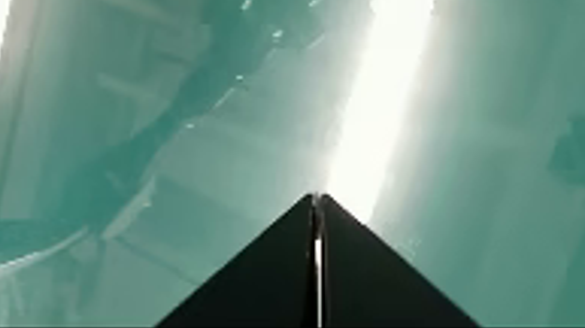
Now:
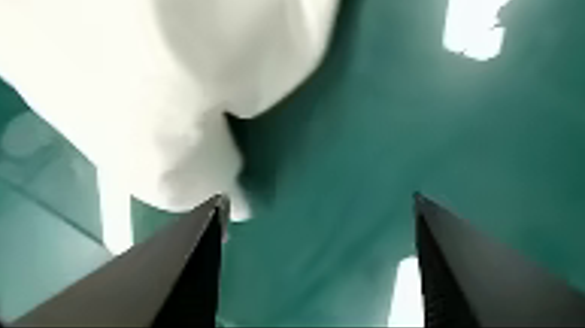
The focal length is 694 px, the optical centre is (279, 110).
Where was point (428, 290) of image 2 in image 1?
on the gripper
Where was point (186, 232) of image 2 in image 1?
on the gripper
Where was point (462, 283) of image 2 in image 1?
on the gripper
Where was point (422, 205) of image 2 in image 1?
on the gripper
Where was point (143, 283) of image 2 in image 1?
on the gripper
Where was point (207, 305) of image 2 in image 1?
on the gripper
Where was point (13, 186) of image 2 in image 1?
out of view
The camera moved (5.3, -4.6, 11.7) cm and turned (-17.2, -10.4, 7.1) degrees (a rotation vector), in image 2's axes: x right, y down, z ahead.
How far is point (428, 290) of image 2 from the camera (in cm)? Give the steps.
Same point in image 1: it moves with the camera, so can't triangulate
Depth ~ 15.0 cm
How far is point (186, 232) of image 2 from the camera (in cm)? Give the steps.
Same point in image 1: it moves with the camera, so can't triangulate
Depth ~ 14.3 cm
